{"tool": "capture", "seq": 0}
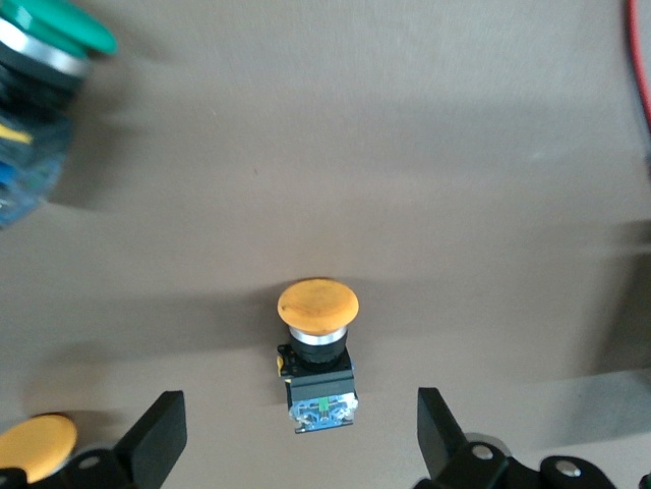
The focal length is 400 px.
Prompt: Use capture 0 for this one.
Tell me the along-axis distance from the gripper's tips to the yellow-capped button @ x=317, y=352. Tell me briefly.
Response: Approx. 2.8 cm.

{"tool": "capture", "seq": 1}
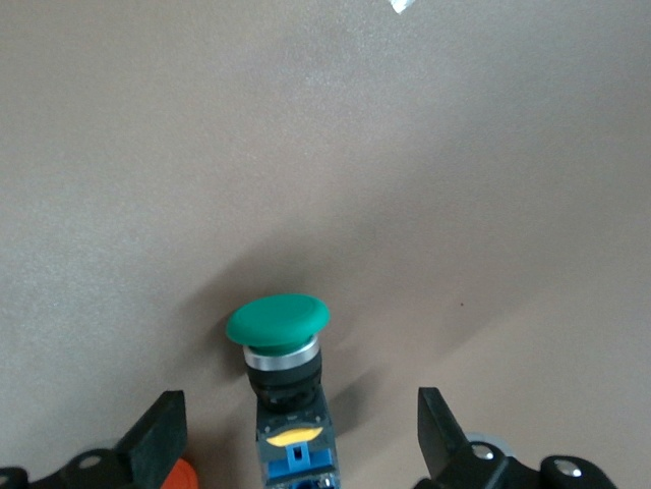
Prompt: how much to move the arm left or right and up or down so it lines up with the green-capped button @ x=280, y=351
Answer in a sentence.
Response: Correction is 0.7 cm to the left and 2.8 cm up.

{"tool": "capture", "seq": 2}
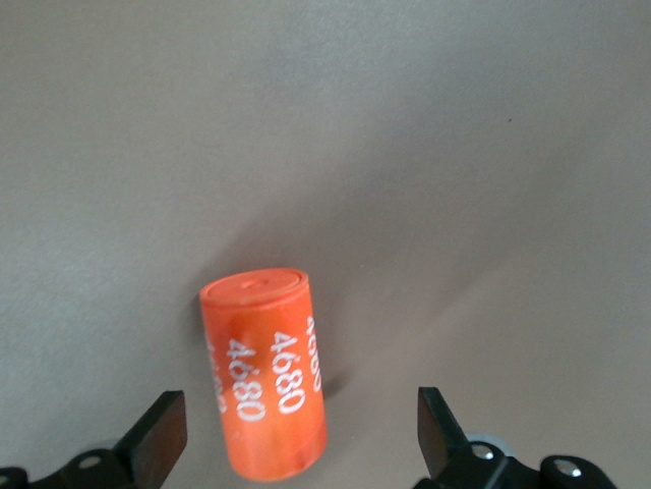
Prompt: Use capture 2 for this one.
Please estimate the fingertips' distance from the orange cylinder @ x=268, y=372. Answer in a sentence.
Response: It measures 2.1 cm.

